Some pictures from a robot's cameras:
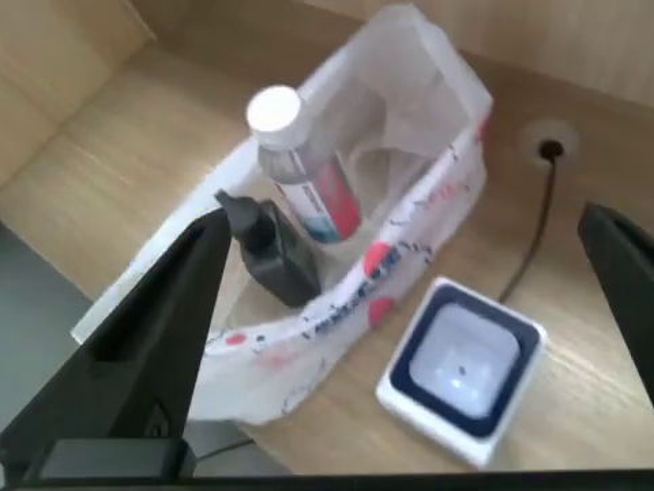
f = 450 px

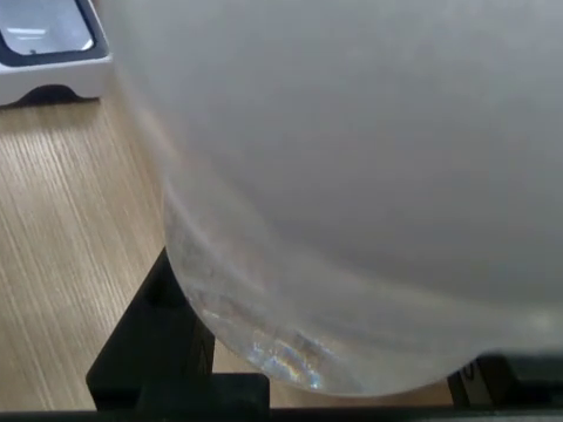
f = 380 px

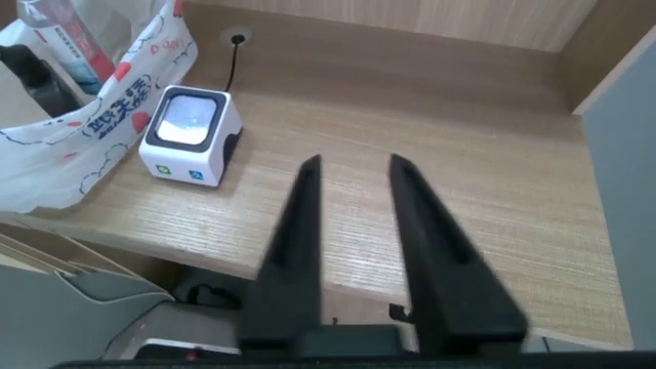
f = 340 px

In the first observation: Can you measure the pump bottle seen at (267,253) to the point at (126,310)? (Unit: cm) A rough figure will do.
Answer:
approximately 28 cm
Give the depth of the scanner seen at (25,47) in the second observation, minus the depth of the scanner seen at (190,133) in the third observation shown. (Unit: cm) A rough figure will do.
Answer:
-9 cm
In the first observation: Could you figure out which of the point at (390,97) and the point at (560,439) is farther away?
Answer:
the point at (390,97)
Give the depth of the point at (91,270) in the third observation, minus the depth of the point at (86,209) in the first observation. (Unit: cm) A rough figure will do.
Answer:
48 cm
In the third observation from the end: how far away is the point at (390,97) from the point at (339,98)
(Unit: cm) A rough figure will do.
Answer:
approximately 5 cm
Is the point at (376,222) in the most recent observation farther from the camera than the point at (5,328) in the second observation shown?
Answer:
yep
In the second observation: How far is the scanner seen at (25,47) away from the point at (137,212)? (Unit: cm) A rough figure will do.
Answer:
approximately 16 cm
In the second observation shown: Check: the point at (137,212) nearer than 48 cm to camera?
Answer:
yep
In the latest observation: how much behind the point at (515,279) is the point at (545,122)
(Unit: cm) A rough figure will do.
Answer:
approximately 10 cm
